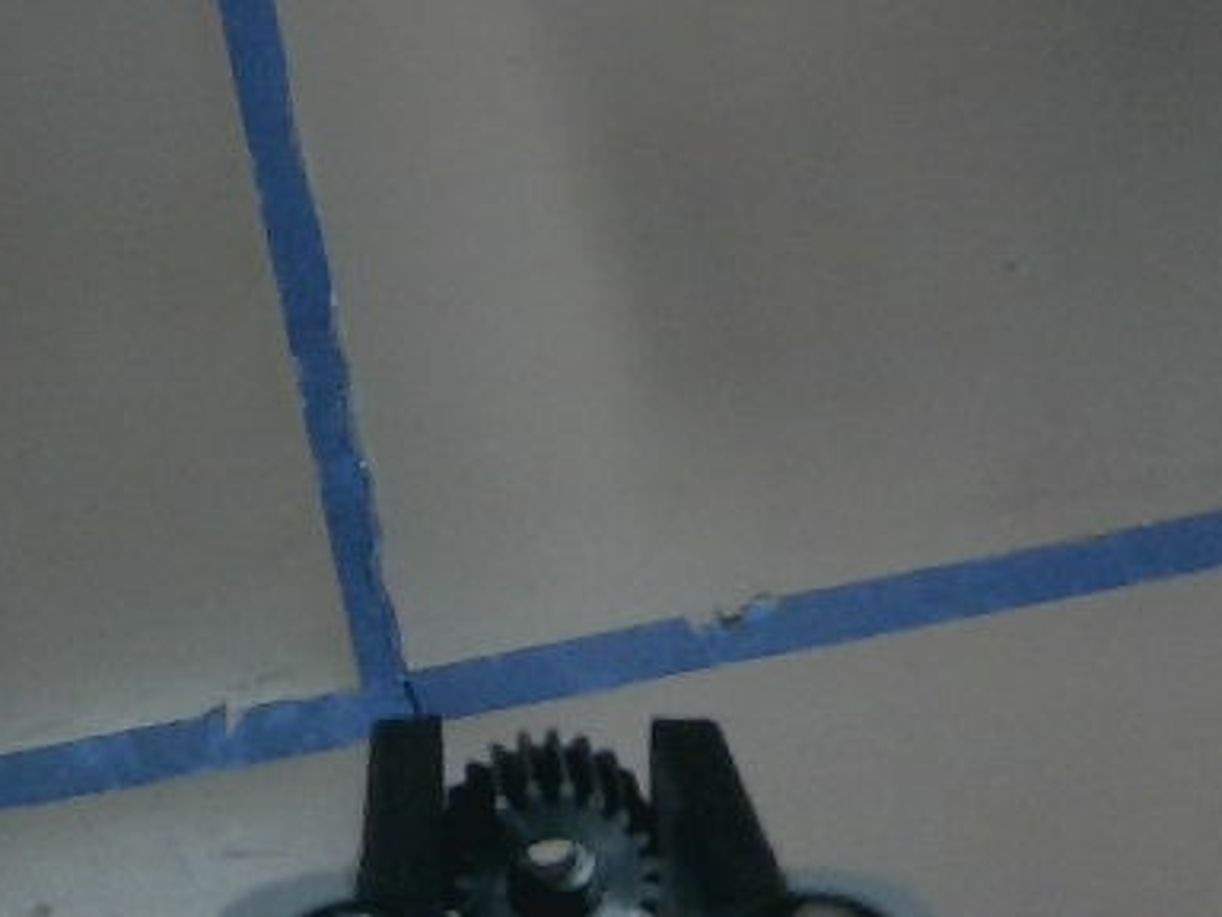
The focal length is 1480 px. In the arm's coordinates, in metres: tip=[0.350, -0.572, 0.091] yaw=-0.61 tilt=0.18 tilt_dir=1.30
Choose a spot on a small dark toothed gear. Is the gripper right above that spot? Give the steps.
Small dark toothed gear: at (552, 854)
Going straight down, the gripper lands at: (545, 813)
Offset right in the picture ≈ 0.000 m
Offset up in the picture ≈ -0.002 m
Picture right, in the arm's axes = (cos(yaw), sin(yaw)) = (cos(-0.61), sin(-0.61)) = (0.820, -0.573)
Picture up, in the arm's axes = (-sin(yaw), cos(yaw)) = (0.573, 0.820)
Move = offset right * picture right + offset up * picture up = 0.000 * (0.820, -0.573) + (-0.002) * (0.573, 0.820) = (-0.001, -0.002) m
Target = tip + move = (0.350, -0.572) + (-0.001, -0.002) = (0.349, -0.574) m
Length of the move = sqrt((-0.001)^2 + (-0.002)^2) = 0.002 m
Lined up (within 0.02 m)? 0.002 < 0.02, so yes
